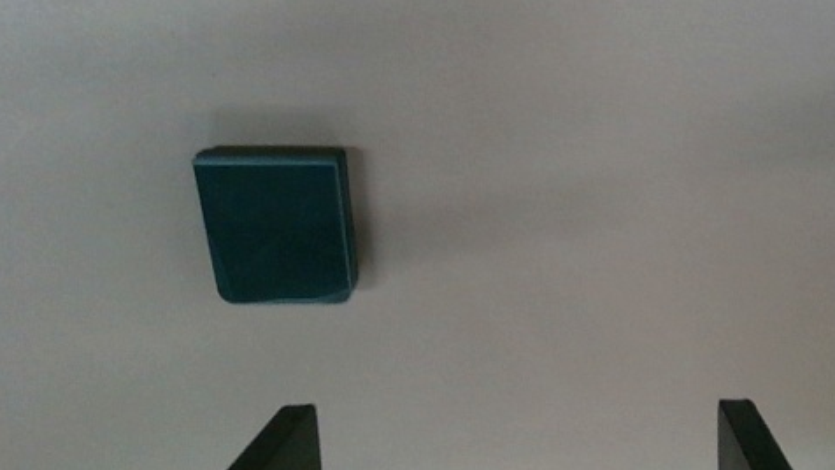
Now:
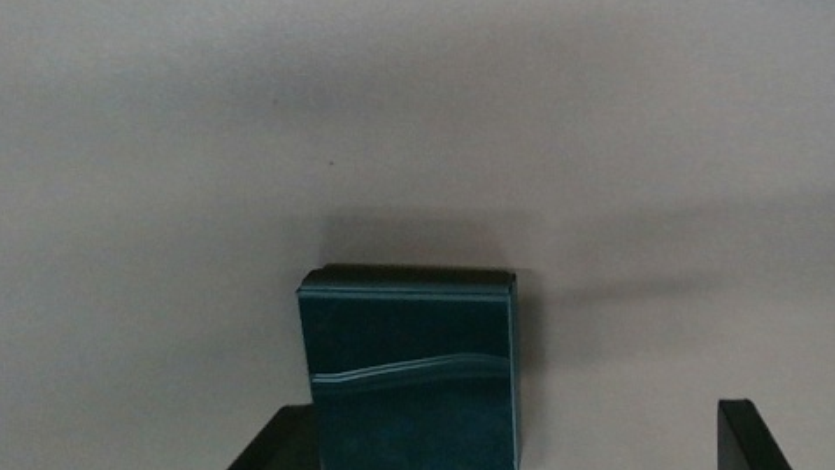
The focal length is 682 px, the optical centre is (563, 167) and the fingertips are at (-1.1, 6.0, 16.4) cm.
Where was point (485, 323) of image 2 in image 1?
[321, 181]
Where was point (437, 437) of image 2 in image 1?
[295, 262]
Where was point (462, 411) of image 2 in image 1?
[312, 244]
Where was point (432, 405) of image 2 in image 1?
[290, 239]
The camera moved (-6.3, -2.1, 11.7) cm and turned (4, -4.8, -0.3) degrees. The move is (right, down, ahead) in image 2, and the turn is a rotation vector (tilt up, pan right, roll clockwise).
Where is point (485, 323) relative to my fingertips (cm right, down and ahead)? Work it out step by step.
In image 1: (321, 181)
Lens distortion: small
Without the rotation = (321, 181) rotated by (-4, 4.8, 0.3) degrees = (383, 227)
Shift in x = 383 - 485 = -102 px
Pixels from centre = 383 - 563 = -180 px
Depth = (focal length * move right - pixels from centre * move ahead) / shift = (682 * (-6.3) - (-180) * 11.7) / (-102) = (-4296.6 - (-2106)) / (-102) = -2190.6 / (-102) = 21.5 cm
Right of the camera = (x - centre x) * depth / focal length = (485 - 563) * 21.5 / 682 = -2.5 cm
Down from the camera = (y - centre y) * depth / focal length = (323 - 167) * 21.5 / 682 = 4.9 cm
From the fingertips = (right, down, depth) - fingertips = (-2.5, 4.9, 21.5) - (-1.1, 6.0, 16.4) = (-1.4, -1.1, 5.1) cm
Between the fingers? no
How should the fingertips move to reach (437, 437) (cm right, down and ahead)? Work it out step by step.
In image 1: (295, 262)
Lens distortion: small
Without the rotation = (295, 262) rotated by (-4, 4.8, 0.3) degrees = (356, 306)
Shift in y = 306 - 437 = -131 px
Pixels from centre = 306 - 167 = 139 px
Depth = (focal length * move down - pixels from centre * move ahead) / shift = (682 * (-2.1) - 139 * 11.7) / (-131) = (-1432.2 - 1626.3) / (-131) = -3058.5 / (-131) = 23.3 cm
Right of the camera = (x - centre x) * depth / focal length = (437 - 563) * 23.3 / 682 = -4.3 cm
Down from the camera = (y - centre y) * depth / focal length = (437 - 167) * 23.3 / 682 = 9.2 cm
From the fingertips = (right, down, depth) - fingertips = (-4.3, 9.2, 23.3) - (-1.1, 6.0, 16.4) = (-3.2, 3.2, 6.9) cm
Between the fingers? no
